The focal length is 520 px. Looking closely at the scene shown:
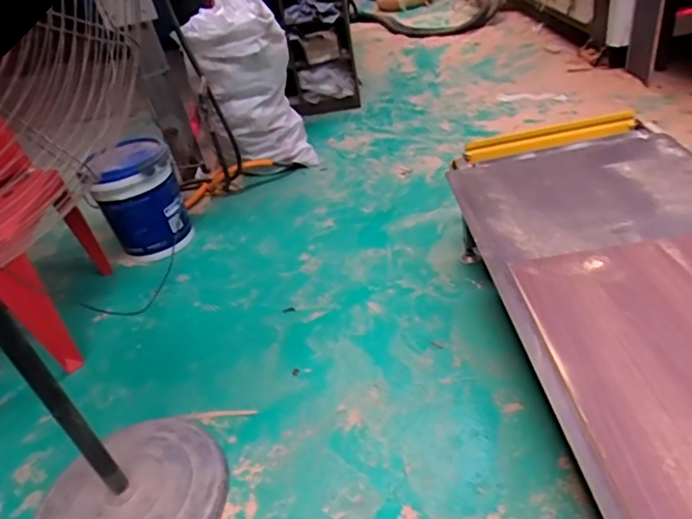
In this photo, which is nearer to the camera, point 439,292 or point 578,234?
point 578,234

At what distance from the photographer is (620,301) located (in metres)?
0.899

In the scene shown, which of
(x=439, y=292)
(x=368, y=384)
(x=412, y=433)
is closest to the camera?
(x=412, y=433)

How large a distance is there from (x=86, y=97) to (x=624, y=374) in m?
1.775

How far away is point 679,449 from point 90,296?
1679 mm

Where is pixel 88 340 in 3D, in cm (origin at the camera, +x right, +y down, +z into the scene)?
(-77.9, 24.5, 157.2)

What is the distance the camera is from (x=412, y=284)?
5.084ft

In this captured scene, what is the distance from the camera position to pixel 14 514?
1.127 meters

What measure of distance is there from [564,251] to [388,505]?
0.619m

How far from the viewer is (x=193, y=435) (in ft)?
3.897

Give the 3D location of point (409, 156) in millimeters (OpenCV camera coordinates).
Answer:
(257, -417, 2107)

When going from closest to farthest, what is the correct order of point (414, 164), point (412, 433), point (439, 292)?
1. point (412, 433)
2. point (439, 292)
3. point (414, 164)

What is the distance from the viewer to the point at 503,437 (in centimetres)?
110.8

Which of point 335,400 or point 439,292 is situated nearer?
point 335,400

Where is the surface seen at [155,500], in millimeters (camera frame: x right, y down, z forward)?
(-382, 484, 1042)

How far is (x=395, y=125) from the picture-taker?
7.693 ft

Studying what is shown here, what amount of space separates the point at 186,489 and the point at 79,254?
46.26 inches

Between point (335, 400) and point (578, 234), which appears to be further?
point (335, 400)

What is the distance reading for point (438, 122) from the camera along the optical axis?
232.7 cm

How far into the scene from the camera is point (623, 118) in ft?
4.731

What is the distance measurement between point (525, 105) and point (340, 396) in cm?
162.5

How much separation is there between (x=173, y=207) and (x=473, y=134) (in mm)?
1249

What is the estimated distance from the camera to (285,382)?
4.367 feet
